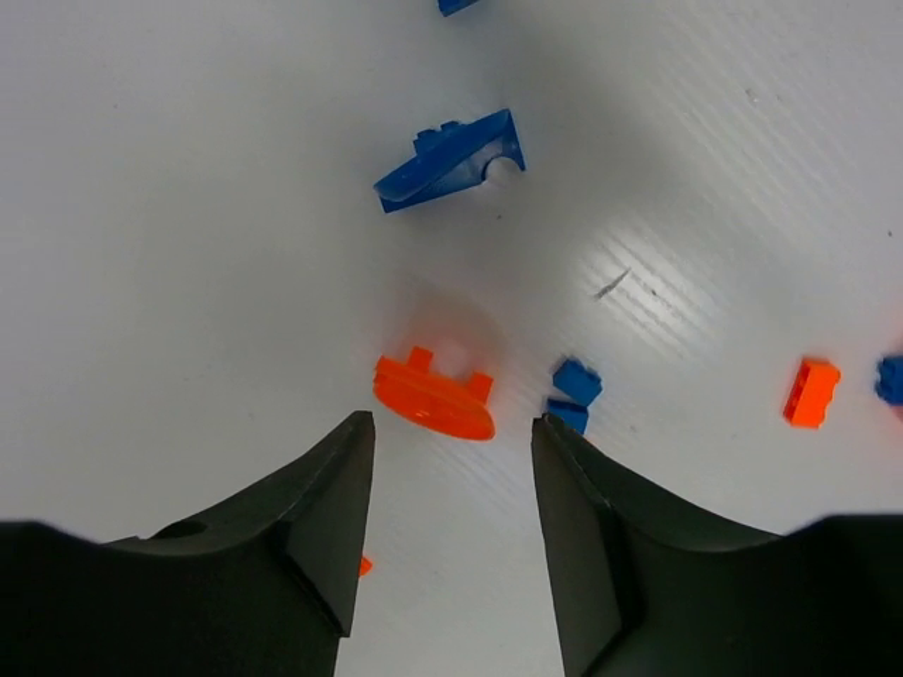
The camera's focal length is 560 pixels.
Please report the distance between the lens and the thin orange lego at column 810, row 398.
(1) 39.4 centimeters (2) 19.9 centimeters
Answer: 2
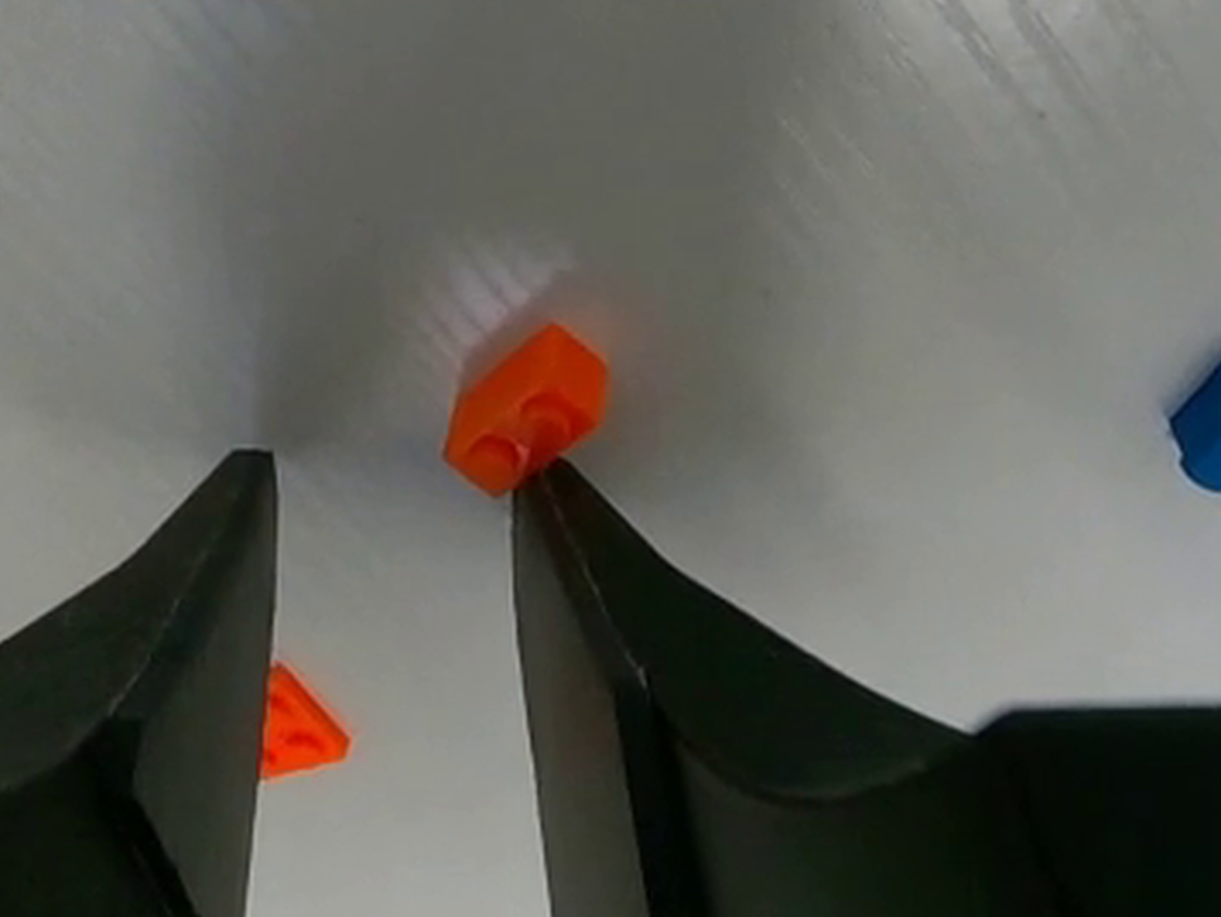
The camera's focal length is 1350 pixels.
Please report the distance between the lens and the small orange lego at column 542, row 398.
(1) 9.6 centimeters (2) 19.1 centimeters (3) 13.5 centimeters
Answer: 3
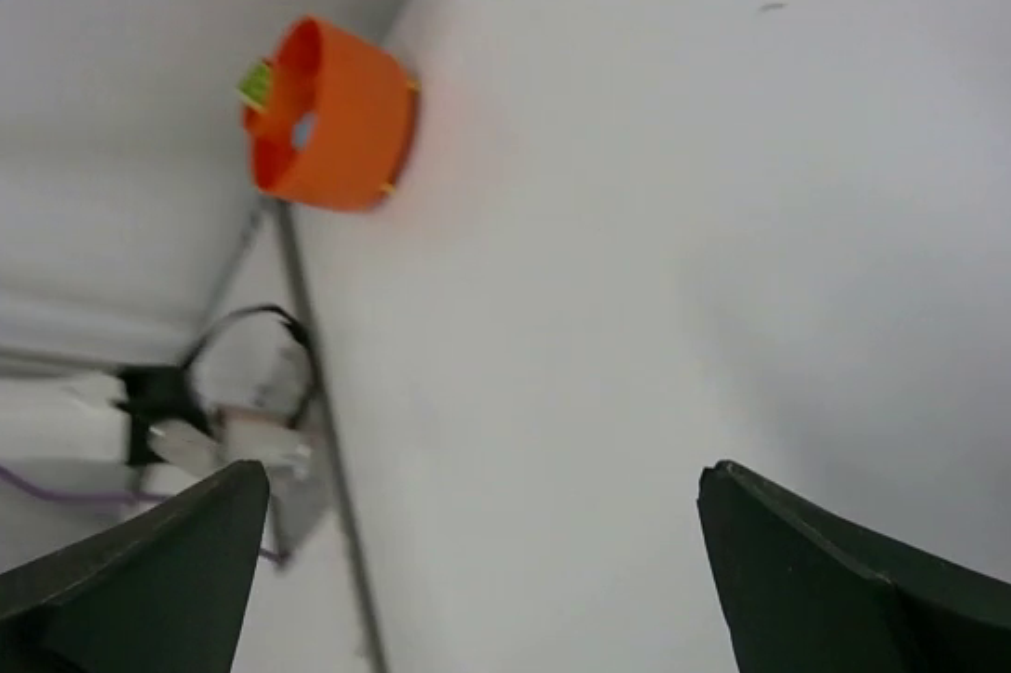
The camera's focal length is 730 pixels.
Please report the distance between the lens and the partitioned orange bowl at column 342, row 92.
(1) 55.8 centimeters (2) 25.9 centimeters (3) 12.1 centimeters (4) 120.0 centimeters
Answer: 1
